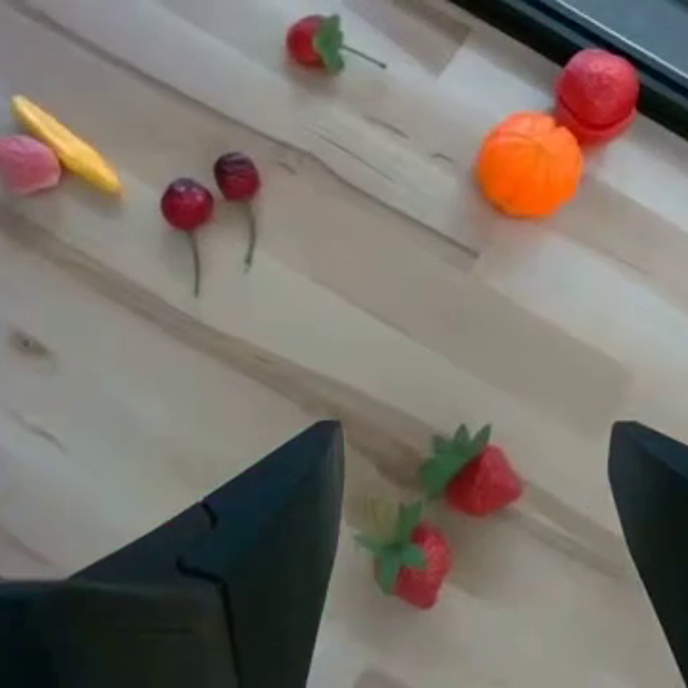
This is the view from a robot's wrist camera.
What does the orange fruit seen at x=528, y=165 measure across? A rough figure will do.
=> It measures about 5 cm.
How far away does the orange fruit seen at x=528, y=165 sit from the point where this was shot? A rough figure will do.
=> I'd estimate 30 cm.
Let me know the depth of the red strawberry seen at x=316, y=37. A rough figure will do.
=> The red strawberry seen at x=316, y=37 sits about 31 cm away.
